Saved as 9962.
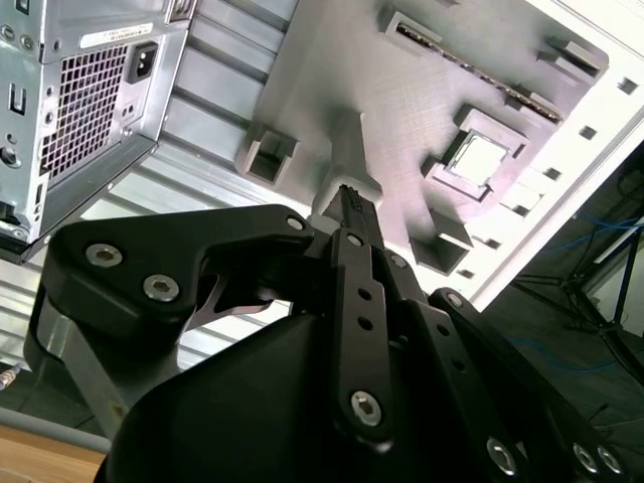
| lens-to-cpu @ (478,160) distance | 314 mm |
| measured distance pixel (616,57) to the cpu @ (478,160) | 118 mm |
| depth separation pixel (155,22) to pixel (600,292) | 1051 mm |
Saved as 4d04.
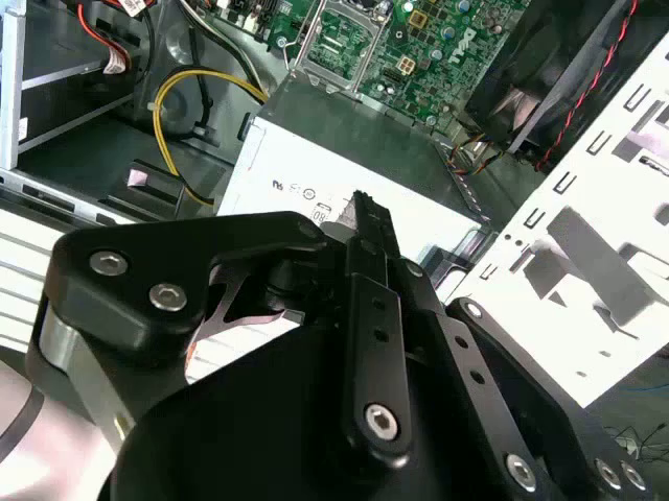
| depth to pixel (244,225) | 106 mm |
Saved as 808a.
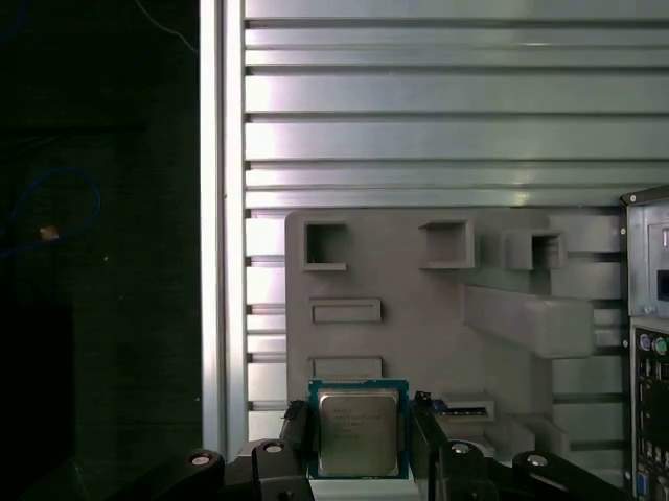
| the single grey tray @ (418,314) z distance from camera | 337 mm |
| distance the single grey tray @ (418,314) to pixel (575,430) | 169 mm |
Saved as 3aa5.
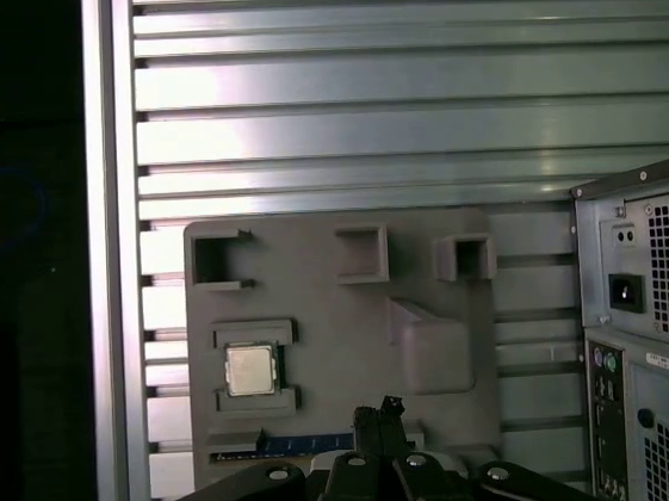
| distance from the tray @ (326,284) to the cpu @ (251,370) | 78 mm |
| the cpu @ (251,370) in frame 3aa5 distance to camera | 324 mm |
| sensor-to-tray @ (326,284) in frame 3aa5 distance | 338 mm |
